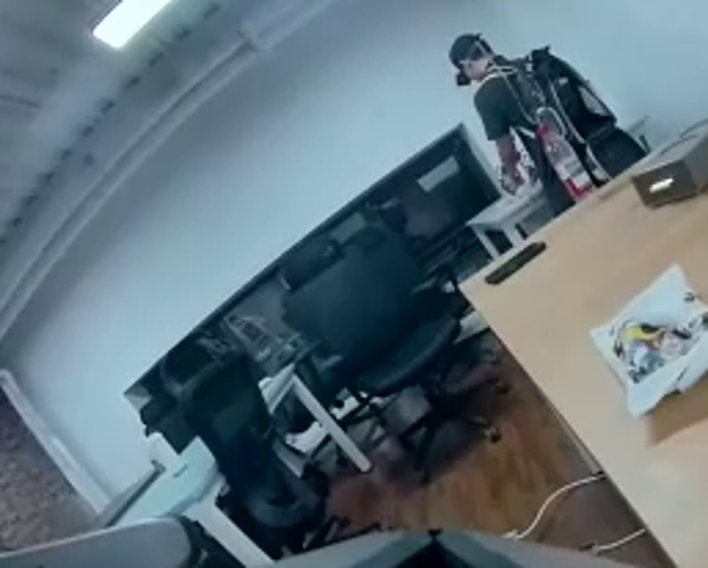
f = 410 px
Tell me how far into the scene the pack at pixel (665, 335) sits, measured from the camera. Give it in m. About 0.257 meters
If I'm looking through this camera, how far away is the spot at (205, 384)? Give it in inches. About 53.9 inches
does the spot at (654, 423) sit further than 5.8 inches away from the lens Yes
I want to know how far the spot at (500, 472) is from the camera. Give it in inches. About 56.2 inches
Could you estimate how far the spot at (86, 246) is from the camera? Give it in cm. About 333.1 centimeters
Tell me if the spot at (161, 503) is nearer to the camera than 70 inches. Yes
